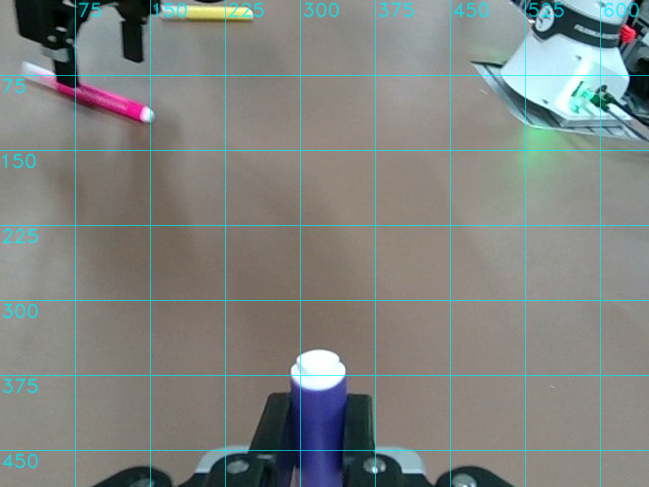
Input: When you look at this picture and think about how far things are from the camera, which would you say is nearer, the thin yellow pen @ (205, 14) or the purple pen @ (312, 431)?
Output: the purple pen
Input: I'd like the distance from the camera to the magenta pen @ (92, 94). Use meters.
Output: 0.532 m
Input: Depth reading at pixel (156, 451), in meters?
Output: 0.321 m
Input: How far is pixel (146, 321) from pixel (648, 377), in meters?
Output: 0.423 m
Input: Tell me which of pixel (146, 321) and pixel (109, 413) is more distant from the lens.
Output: pixel (146, 321)
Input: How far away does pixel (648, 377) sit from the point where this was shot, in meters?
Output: 0.458 m
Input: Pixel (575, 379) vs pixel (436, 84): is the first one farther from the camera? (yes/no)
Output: no
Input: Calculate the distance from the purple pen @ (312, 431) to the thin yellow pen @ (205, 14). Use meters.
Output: 0.725 m
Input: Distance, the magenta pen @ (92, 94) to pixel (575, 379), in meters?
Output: 0.519 m
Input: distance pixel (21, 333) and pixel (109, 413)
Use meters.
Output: 0.083 m
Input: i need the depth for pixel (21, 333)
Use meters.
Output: 0.354 m
